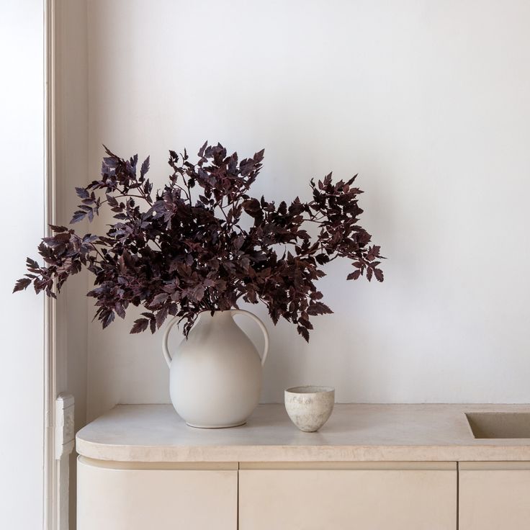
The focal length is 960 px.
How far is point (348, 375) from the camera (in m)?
2.44
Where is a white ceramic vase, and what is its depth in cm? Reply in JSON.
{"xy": [216, 370], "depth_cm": 212.3}
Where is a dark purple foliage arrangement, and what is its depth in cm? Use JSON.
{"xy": [204, 241], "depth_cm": 209.7}
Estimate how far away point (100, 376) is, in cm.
244.2
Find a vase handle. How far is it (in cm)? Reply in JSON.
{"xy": [261, 328], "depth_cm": 228.6}
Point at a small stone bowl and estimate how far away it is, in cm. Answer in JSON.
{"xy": [310, 406], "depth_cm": 206.6}
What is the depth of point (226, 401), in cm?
212.1
